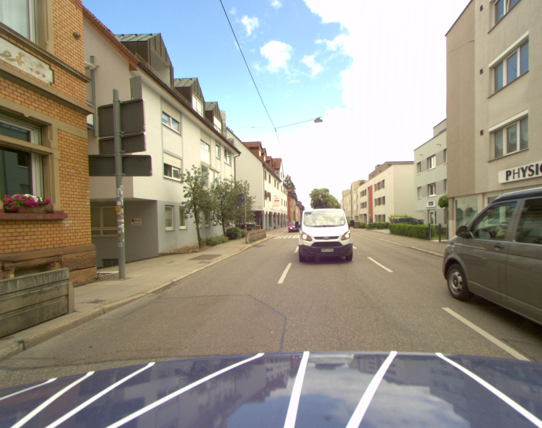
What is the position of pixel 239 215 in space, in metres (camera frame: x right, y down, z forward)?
(-2.50, 0.13, 21.53)

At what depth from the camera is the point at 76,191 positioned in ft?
23.6

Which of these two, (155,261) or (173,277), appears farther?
(155,261)

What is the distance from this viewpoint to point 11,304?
159 inches

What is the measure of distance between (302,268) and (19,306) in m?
6.50

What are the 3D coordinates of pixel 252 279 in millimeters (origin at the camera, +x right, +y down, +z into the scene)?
(-550, 1919, 7662)

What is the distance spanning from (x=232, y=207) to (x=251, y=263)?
9.62 meters

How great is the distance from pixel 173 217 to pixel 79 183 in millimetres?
8399

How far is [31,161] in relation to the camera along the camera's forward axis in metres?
6.44

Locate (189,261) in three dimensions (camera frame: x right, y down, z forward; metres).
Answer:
(-3.55, 2.08, 11.84)

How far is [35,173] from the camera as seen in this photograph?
651 centimetres

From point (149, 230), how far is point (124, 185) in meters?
2.71

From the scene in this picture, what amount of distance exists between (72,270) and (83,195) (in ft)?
6.25

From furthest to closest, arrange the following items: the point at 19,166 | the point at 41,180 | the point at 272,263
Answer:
the point at 272,263
the point at 19,166
the point at 41,180

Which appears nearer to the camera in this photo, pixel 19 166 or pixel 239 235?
pixel 19 166

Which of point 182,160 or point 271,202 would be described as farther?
point 271,202

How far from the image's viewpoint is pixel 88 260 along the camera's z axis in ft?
24.0

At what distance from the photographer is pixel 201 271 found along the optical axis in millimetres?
9343

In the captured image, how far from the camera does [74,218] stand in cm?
712

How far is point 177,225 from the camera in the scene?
52.2 ft

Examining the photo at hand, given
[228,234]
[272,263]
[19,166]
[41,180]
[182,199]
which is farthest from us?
[228,234]

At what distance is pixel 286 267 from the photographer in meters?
9.20

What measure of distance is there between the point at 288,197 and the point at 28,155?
188 ft
